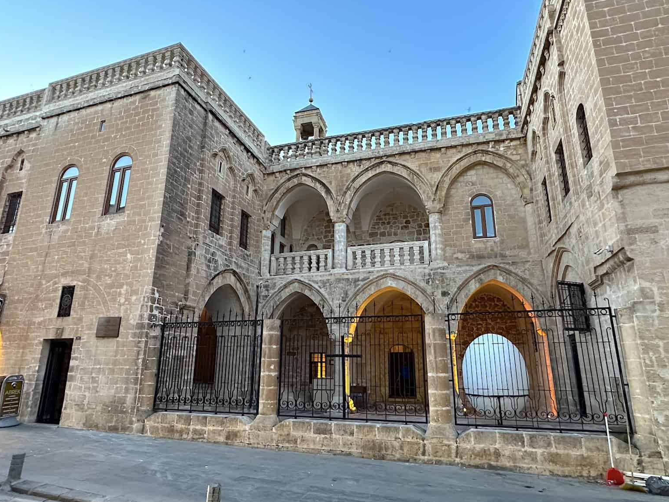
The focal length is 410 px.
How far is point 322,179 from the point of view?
43.3 ft

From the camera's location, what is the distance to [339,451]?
20.9 feet

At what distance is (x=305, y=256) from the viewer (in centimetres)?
1272

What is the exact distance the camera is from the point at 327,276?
39.7ft

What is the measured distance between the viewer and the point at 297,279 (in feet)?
40.8

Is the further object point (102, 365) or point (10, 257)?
point (10, 257)

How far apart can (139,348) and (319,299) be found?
17.1ft

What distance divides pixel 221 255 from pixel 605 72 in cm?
922

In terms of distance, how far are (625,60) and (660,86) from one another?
669mm

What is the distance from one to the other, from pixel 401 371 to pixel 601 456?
339 inches

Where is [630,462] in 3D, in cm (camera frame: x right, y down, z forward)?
(379, 272, 520)

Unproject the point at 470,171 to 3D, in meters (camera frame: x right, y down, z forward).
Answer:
(4.04, -2.35, 12.08)

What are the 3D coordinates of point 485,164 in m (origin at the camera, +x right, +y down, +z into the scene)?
(4.44, -2.55, 11.95)

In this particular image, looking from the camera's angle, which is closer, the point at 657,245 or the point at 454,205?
the point at 657,245

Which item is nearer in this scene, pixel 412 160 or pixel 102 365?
pixel 102 365

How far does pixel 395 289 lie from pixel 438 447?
6.03m

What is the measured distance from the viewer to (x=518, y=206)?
37.5 ft

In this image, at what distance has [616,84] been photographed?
6.40 metres

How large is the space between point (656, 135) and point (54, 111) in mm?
13632

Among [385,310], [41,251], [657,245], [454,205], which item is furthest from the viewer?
[385,310]

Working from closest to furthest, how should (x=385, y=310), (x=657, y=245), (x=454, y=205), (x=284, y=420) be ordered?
(x=657, y=245) → (x=284, y=420) → (x=454, y=205) → (x=385, y=310)

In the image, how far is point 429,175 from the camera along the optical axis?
39.8 ft

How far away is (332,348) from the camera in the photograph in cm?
1145
